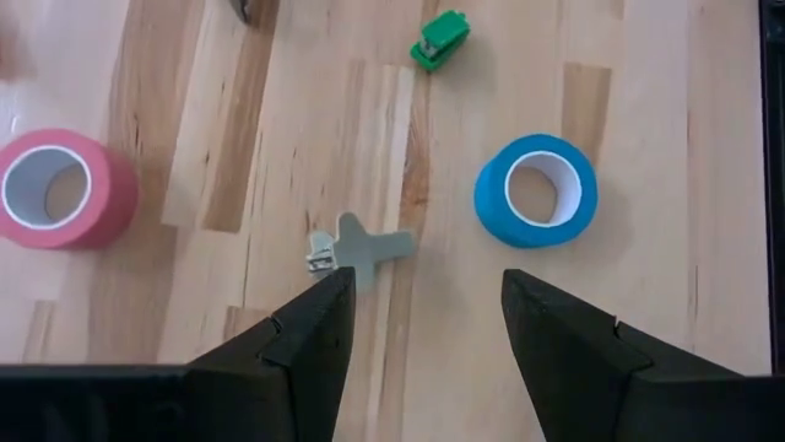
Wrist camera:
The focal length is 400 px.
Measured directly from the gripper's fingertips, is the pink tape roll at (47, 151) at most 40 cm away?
Yes.

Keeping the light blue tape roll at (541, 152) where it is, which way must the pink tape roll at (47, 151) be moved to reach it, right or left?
Right.

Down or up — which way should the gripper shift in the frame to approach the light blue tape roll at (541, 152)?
Up.

